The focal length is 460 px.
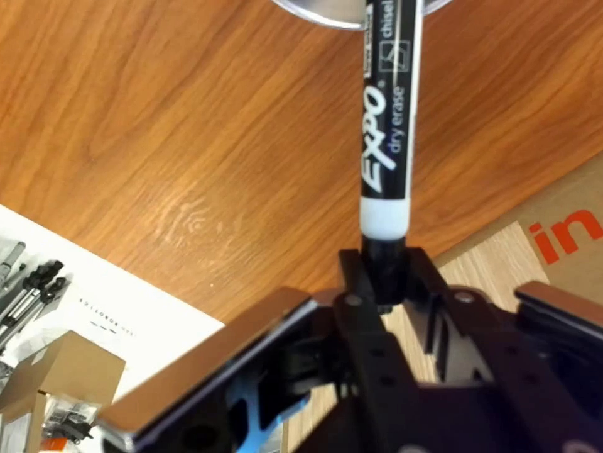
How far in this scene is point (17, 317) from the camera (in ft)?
4.104

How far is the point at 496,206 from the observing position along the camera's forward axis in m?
0.282

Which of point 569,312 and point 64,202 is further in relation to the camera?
point 64,202

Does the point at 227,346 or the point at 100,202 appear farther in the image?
the point at 100,202

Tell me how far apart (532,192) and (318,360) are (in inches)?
8.29

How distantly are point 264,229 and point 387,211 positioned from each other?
0.538 ft

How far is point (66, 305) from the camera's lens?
4.186 ft

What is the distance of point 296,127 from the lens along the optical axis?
0.842 ft

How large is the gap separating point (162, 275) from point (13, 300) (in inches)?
44.41

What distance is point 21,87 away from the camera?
0.251 m

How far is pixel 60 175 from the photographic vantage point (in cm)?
28.8

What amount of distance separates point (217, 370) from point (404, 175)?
0.284ft

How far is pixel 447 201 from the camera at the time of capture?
0.925 ft

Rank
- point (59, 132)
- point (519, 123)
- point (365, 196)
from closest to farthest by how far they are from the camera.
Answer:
point (365, 196), point (519, 123), point (59, 132)

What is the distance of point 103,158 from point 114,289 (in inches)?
42.83

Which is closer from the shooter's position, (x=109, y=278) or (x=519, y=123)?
(x=519, y=123)

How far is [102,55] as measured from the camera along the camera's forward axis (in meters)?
0.237

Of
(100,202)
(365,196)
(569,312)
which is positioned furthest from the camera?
(100,202)

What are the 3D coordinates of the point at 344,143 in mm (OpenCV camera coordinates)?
(24, -47, 261)

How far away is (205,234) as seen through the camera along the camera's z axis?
314 millimetres

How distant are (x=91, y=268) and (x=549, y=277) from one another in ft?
4.011

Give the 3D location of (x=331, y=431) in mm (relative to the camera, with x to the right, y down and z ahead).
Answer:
(5, 37, 84)

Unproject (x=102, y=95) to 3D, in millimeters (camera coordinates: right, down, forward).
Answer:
(-108, -71, 251)
